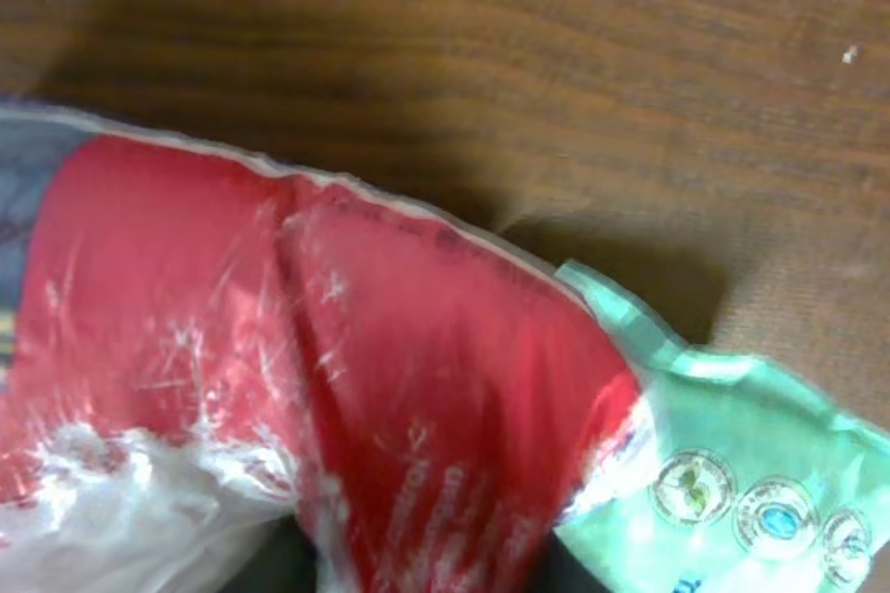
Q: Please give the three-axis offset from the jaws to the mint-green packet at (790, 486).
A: 68 millimeters right, 1 millimeter down, 1 millimeter forward
